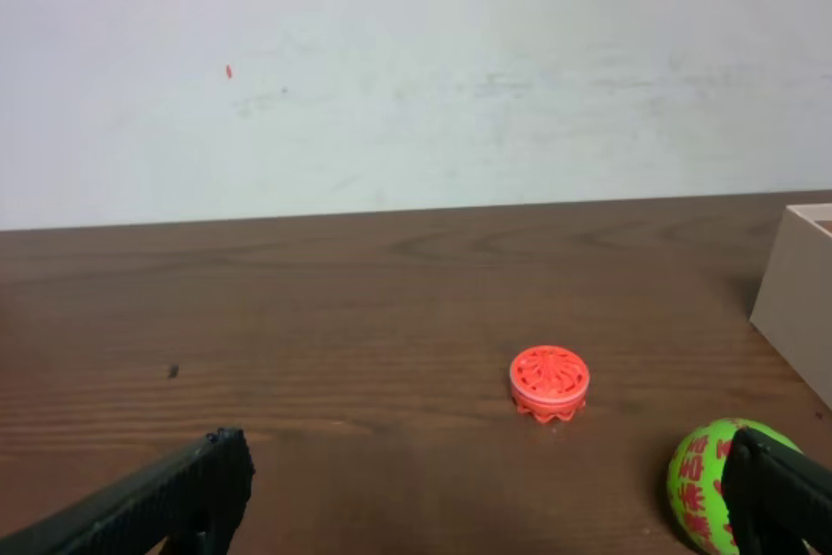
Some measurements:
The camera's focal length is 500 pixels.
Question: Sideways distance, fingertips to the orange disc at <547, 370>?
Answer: 4.5 cm to the right

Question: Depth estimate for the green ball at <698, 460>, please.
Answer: Roughly 23.2 cm

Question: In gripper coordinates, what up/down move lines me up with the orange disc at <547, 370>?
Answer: 12.9 cm down

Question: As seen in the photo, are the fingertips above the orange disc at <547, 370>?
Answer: No

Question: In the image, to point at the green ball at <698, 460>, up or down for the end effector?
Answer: Down

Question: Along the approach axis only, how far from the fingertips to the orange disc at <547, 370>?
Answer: Roughly 20.1 cm

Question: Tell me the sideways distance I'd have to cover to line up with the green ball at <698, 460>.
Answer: 10.3 cm to the right

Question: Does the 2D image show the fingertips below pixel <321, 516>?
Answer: No

